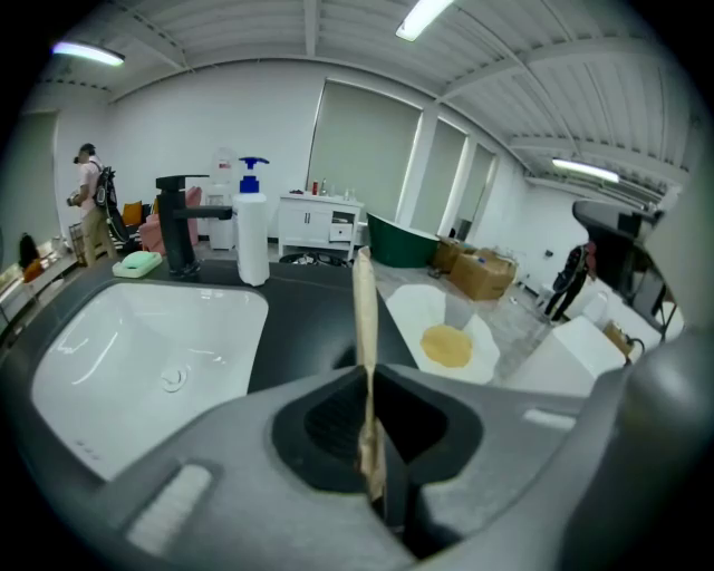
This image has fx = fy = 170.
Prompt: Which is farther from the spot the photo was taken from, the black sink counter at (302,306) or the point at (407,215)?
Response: point at (407,215)

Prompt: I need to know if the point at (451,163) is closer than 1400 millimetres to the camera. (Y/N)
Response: N

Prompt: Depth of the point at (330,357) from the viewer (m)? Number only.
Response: 0.212

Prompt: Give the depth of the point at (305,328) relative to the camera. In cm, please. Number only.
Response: 24.4

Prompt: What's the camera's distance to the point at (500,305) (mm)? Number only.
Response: 2632

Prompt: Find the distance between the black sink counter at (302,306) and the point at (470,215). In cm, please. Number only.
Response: 496.3

